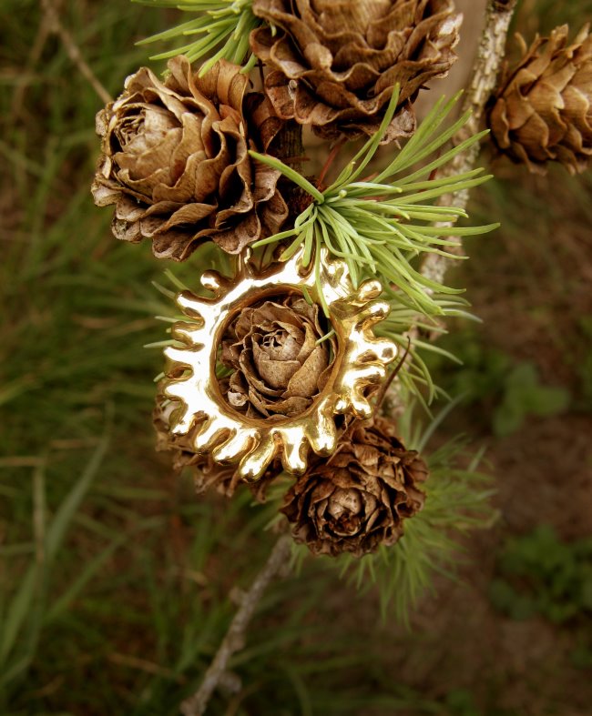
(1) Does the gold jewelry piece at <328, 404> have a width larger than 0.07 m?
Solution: no
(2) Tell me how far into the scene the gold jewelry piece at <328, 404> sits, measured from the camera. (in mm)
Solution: 124 mm
